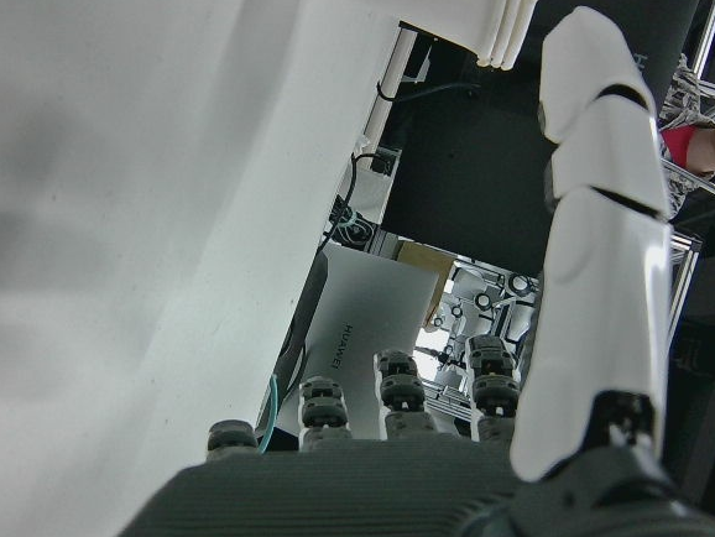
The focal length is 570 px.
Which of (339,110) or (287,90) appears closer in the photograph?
(287,90)

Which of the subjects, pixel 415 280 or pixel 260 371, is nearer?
pixel 260 371

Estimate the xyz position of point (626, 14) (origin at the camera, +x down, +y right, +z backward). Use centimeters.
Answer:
(-33.2, 35.1, -75.3)

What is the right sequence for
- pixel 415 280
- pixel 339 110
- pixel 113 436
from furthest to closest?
pixel 415 280, pixel 339 110, pixel 113 436

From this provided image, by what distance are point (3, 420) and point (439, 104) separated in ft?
2.388

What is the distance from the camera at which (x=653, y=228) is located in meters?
0.091

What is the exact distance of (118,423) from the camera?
267mm

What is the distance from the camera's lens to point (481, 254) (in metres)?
0.805

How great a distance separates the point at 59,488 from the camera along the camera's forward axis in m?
0.233

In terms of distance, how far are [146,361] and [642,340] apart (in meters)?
0.241

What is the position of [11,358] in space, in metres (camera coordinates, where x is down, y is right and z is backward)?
(0.028, -0.107, -0.176)

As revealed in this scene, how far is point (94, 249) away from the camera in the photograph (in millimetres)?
201

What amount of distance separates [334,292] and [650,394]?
852mm

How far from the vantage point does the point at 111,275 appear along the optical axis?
0.714 feet

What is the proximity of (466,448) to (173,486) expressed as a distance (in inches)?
1.99

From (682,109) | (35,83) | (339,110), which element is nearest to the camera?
(35,83)

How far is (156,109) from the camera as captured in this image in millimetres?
210

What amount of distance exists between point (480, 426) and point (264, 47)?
20.8 cm

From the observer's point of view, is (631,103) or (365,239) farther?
(365,239)

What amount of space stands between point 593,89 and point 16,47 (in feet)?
0.436

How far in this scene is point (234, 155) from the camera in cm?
29.4

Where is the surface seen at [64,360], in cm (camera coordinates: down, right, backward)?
(3.3, -10.6, -20.6)

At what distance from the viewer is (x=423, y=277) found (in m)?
0.884
